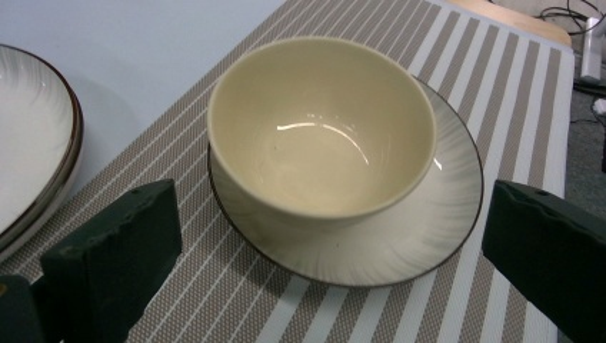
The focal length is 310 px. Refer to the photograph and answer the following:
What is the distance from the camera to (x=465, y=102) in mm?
281

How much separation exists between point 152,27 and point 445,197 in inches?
11.87

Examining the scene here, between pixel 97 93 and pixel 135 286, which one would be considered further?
pixel 97 93

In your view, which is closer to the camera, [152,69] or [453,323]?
[453,323]

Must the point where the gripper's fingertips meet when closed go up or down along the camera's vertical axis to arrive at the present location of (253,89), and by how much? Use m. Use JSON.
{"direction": "up", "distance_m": 0.060}

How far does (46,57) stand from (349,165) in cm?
27.5

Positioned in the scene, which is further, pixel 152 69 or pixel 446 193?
pixel 152 69

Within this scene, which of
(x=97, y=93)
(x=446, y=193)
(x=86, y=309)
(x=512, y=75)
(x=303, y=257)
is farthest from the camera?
(x=512, y=75)

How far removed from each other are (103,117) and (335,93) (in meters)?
0.179

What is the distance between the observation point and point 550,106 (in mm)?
289

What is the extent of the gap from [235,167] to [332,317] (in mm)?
104

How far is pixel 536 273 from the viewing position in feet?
0.229

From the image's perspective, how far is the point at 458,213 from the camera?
198mm

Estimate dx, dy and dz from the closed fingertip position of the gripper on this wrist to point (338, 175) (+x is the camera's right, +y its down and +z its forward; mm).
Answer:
(17, -6, 109)

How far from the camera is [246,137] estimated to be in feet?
0.650

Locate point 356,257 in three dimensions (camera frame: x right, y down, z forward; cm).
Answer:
(3.4, 5.3, 18.9)

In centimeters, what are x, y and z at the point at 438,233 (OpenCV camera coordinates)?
(8.6, 3.9, 19.4)

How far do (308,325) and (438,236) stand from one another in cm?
9.6

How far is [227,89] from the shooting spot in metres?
0.175

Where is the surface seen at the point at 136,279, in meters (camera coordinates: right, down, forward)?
(-0.036, 0.023, 0.067)

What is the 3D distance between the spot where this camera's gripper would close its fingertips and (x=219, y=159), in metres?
0.058

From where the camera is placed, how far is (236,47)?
0.293 m

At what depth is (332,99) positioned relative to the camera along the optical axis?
0.717ft

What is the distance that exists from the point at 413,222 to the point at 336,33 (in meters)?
0.210

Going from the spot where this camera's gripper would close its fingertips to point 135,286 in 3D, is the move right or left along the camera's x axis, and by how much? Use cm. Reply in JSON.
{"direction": "left", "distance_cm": 4.5}

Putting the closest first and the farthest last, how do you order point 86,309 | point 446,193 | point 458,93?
point 86,309 < point 446,193 < point 458,93

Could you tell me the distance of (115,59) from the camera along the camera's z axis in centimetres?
27.2
